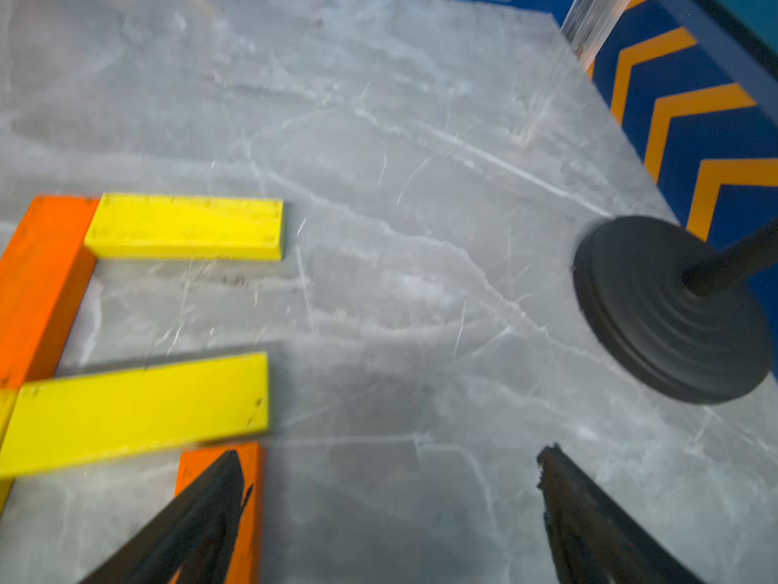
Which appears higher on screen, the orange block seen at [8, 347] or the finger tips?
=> the orange block seen at [8, 347]
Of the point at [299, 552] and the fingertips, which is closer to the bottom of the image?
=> the point at [299, 552]
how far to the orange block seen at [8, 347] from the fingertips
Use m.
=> ~0.160 m
